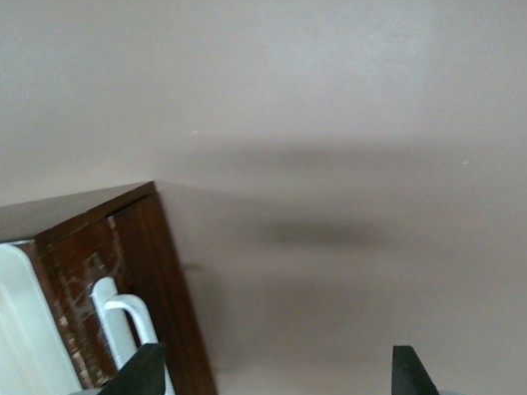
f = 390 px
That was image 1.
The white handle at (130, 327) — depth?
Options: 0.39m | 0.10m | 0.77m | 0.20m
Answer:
0.39m
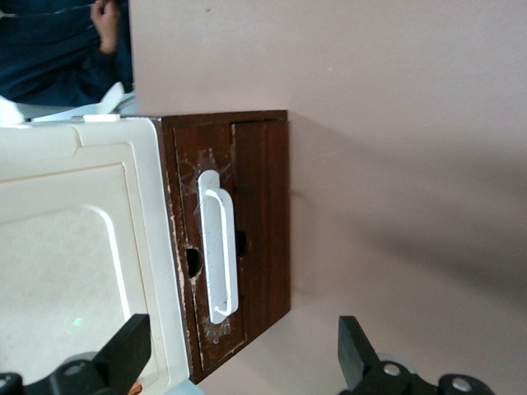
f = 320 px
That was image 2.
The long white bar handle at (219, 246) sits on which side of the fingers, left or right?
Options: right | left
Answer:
left
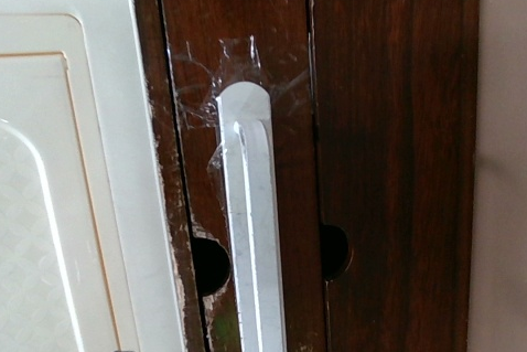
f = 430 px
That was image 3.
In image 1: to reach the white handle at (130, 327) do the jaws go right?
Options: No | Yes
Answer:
No
